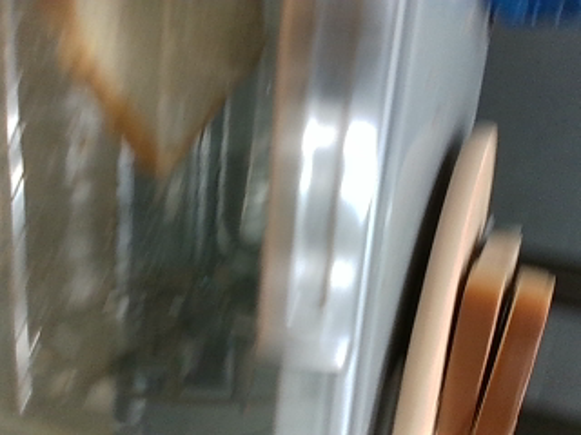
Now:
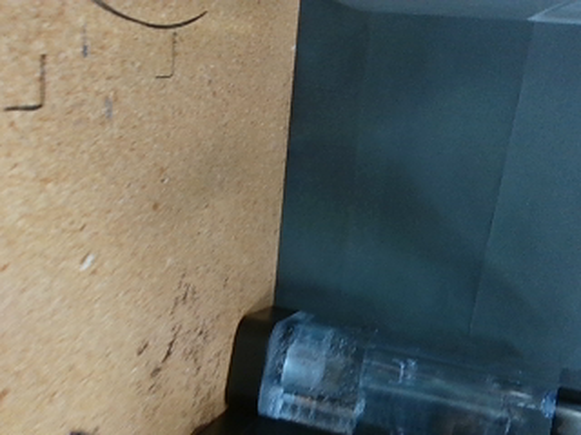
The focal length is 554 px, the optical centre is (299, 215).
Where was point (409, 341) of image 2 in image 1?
out of view
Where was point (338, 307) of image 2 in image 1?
out of view
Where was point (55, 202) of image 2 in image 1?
out of view
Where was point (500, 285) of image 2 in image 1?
out of view
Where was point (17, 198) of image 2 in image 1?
out of view
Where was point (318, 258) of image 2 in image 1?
out of view
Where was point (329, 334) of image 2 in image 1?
out of view
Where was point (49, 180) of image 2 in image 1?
out of view
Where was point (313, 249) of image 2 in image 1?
out of view
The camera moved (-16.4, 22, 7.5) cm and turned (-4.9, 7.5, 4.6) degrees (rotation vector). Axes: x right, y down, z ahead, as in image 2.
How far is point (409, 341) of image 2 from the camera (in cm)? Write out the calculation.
In image 1: out of view, so can't triangulate
Depth by eye ≈ 54.9 cm
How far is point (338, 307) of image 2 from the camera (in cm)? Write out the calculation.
In image 1: out of view, so can't triangulate
Depth by eye ≈ 56.3 cm
